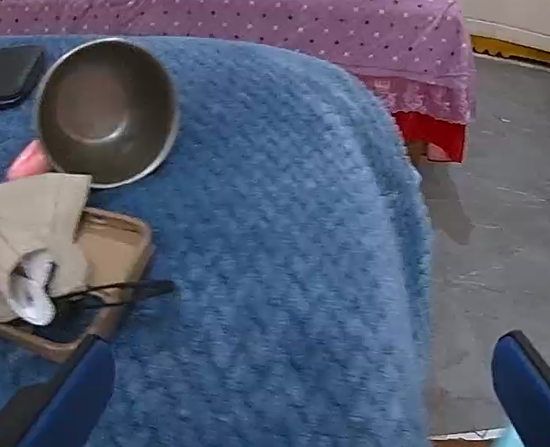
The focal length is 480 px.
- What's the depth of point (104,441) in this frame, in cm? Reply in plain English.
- From the lens, point (104,441) is about 13.9 centimeters away.
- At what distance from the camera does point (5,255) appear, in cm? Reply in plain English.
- Point (5,255) has a depth from the camera of 15.3 centimeters.
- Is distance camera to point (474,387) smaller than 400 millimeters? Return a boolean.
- False
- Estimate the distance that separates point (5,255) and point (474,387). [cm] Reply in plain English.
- The distance separating point (5,255) and point (474,387) is roughly 76.5 centimeters.
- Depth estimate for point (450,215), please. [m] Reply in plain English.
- Point (450,215) appears at a camera distance of 1.099 meters.
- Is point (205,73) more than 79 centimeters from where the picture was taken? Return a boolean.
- False
